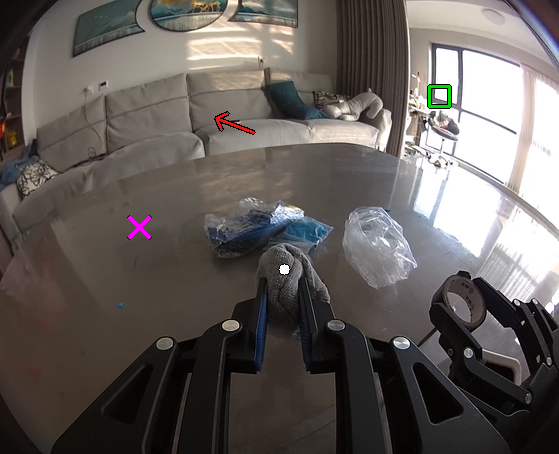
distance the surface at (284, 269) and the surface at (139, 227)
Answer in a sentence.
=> A straight line from the surface at (284, 269) to the surface at (139, 227) would be 30.1 cm long.
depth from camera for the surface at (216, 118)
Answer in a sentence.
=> From where the picture was taken, the surface at (216, 118) is about 149.8 cm away.
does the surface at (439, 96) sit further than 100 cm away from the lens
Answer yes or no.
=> yes
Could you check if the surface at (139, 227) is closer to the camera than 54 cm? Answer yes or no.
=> yes
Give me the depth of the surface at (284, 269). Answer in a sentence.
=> In camera coordinates, the surface at (284, 269) has a depth of 11.0 cm.
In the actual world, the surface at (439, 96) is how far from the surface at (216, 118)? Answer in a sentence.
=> The 3D distance between the surface at (439, 96) and the surface at (216, 118) comes to 360.7 cm.
